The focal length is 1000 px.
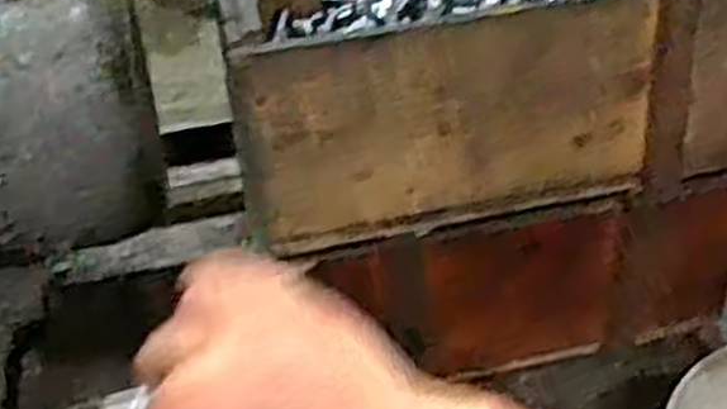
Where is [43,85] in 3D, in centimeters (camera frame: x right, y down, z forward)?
(-19.9, -7.5, 64.8)

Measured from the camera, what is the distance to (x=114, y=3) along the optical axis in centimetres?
68.7

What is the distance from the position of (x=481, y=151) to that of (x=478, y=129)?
16mm

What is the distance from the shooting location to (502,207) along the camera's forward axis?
654 millimetres

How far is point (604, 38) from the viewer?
0.588 m

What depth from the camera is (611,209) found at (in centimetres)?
67.0

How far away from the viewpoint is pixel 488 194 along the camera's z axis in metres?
0.638

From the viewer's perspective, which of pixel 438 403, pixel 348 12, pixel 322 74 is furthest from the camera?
pixel 348 12

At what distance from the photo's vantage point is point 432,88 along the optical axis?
23.29 inches

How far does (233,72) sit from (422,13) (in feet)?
0.591

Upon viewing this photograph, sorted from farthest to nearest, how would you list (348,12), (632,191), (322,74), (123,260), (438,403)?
(123,260) → (348,12) → (632,191) → (322,74) → (438,403)

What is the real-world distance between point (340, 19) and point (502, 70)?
0.618ft

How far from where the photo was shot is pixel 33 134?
650mm

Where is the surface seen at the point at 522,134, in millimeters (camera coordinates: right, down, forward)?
(99, -43, 616)

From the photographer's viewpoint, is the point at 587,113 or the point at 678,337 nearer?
the point at 587,113

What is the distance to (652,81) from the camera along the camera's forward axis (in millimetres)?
620

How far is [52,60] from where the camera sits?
655 millimetres

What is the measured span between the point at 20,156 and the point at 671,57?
411 mm

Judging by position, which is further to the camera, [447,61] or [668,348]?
[668,348]

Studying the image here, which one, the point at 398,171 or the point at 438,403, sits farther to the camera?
the point at 398,171

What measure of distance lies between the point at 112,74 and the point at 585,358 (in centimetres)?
40.9

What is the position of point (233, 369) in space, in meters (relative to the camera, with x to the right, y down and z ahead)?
(-0.038, 0.049, 0.311)

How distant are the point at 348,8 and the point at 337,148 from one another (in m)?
0.183
